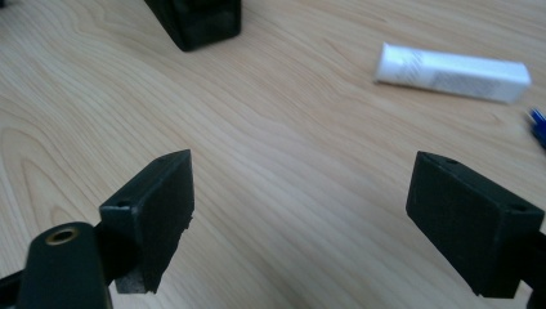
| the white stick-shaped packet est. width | 2.5 cm |
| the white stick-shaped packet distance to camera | 17.9 cm |
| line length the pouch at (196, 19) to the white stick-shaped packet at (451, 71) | 18.5 cm |
